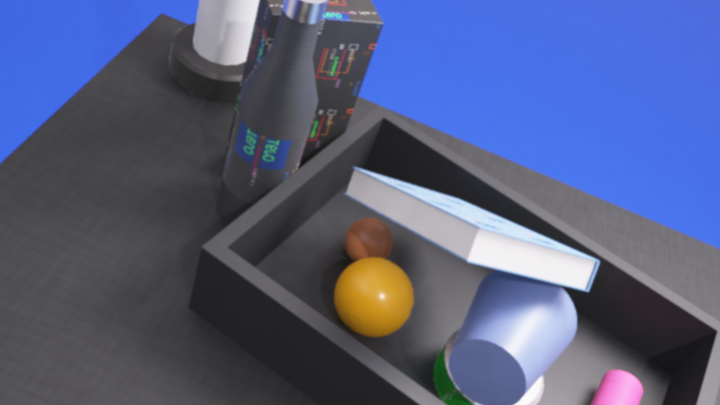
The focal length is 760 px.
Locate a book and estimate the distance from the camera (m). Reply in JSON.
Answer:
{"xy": [473, 232], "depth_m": 0.490}

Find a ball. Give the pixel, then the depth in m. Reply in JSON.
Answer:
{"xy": [369, 240], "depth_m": 0.654}

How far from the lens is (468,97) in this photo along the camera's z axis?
2161 millimetres

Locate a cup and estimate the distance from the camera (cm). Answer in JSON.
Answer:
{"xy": [510, 338], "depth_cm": 51.9}

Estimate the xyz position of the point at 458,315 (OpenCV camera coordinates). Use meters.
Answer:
(0.088, 0.101, 0.673)

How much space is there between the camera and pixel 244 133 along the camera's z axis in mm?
602

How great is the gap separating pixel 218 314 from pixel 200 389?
0.06m

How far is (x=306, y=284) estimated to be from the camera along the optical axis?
65.0 cm

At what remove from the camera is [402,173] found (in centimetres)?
74.7

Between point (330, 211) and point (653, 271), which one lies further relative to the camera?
point (653, 271)

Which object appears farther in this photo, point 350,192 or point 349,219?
point 349,219

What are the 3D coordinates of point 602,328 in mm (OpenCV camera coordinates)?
(230, 119, 712)

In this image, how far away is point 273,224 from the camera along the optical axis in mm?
623

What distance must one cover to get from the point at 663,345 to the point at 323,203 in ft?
1.11

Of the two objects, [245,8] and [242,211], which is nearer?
[242,211]

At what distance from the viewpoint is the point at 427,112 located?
2.05 meters

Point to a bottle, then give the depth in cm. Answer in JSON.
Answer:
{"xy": [274, 106], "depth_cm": 57.6}

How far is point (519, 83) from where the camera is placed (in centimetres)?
229.6

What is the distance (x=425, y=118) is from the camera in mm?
2030

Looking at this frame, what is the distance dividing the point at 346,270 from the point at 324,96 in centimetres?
16.1

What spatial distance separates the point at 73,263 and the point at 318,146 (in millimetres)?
241
